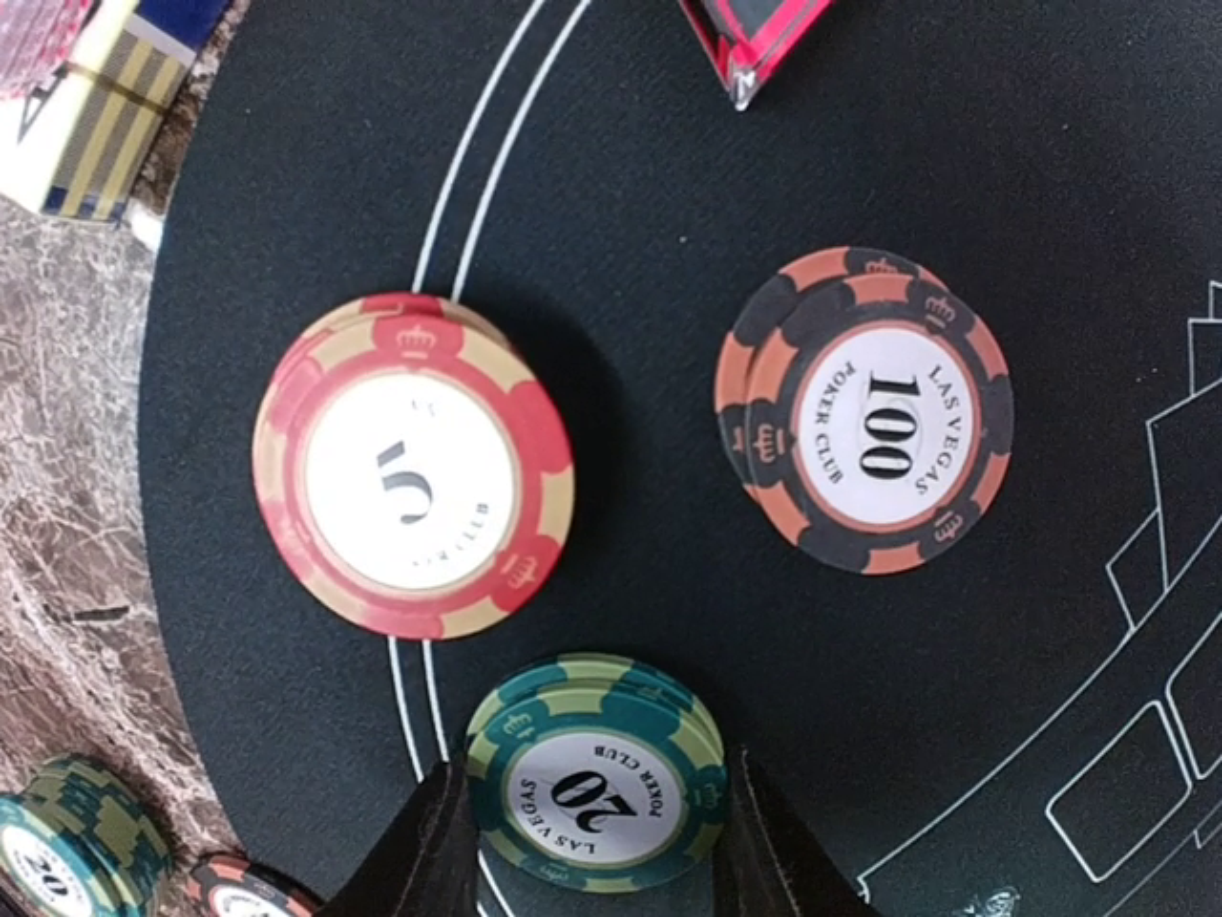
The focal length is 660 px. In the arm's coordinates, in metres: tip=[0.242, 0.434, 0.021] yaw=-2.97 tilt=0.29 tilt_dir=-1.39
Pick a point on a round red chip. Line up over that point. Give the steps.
Round red chip: pixel (411, 491)
Where the gripper would land: (596, 791)
Gap right in the image ≈ -0.021 m
Gap up in the image ≈ 0.050 m
Image right, in the arm's axes = (cos(yaw), sin(yaw)) = (cos(-2.97), sin(-2.97)) = (-0.985, -0.171)
Image up, in the arm's axes = (-sin(yaw), cos(yaw)) = (0.171, -0.985)
Move = gap right * image right + gap up * image up = -0.021 * (-0.985, -0.171) + 0.050 * (0.171, -0.985) = (0.029, -0.046) m
Target = tip + move = (0.242, 0.434) + (0.029, -0.046) = (0.271, 0.388) m
Length of the move = sqrt(0.029^2 + (-0.046)^2) = 0.054 m
Lined up before the move (within 0.02 m)? 0.054 >= 0.02, so no
